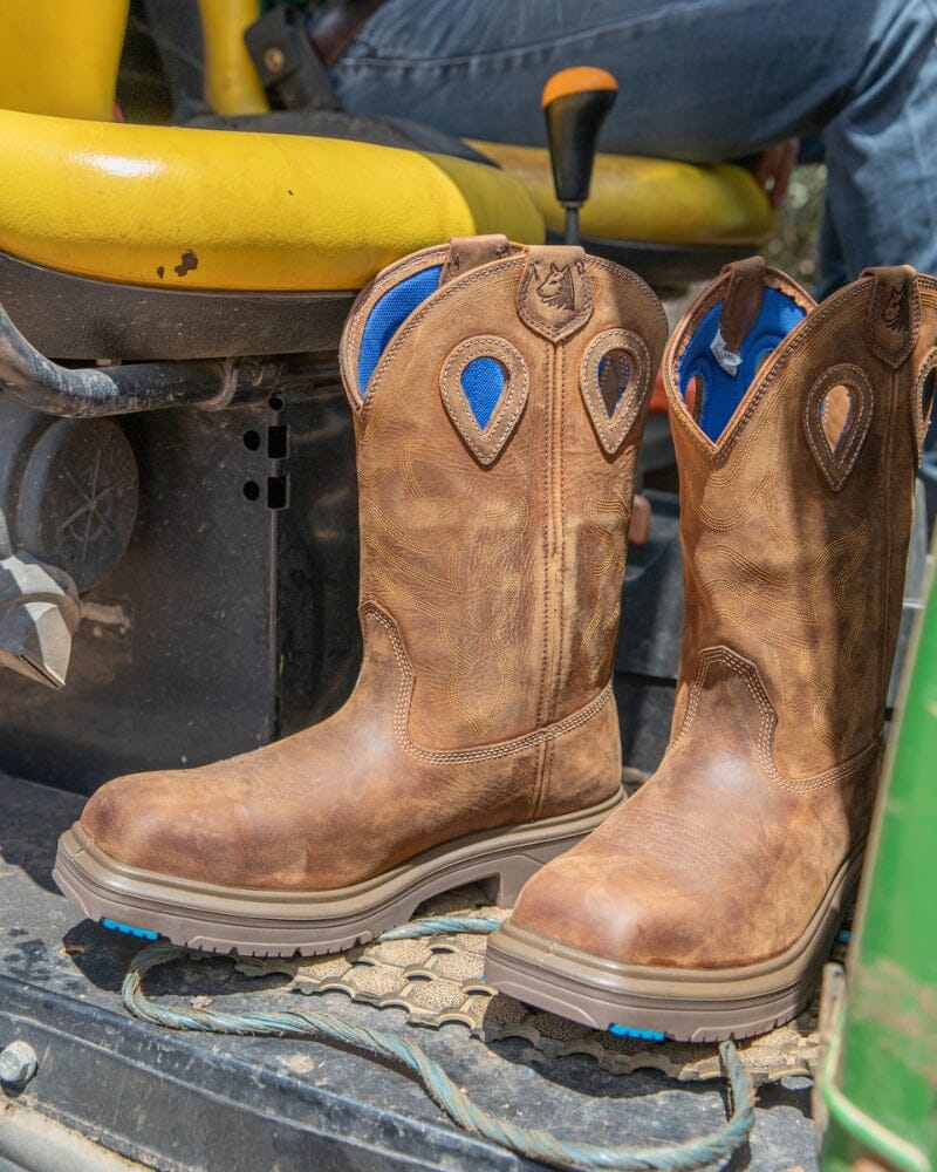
Please tell me whether the spot at pixel (812,654) or the black gear shift lever is farther from the camera.
black gear shift lever
Please tell me whether the spot at pixel (567,701) or the boot toe cap at (614,914) is farther from the camera.
spot at pixel (567,701)
Any idea how far the boot midsole at (310,906) is from the boot toe cap at (614,914) in cm? Leave out the unit.
17.0
